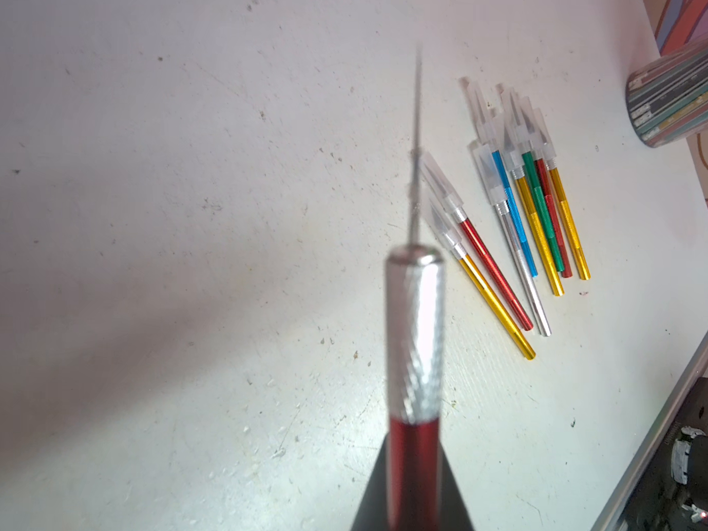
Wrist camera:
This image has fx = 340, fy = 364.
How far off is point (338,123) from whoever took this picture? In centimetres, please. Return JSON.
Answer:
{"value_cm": 20.0}
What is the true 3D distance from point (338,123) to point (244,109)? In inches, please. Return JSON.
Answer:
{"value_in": 1.9}
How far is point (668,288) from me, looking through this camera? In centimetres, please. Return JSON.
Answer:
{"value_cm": 32.4}
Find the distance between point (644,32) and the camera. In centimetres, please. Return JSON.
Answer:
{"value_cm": 35.7}
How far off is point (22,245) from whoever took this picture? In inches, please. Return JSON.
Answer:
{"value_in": 5.9}
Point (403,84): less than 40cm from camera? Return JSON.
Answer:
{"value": true}
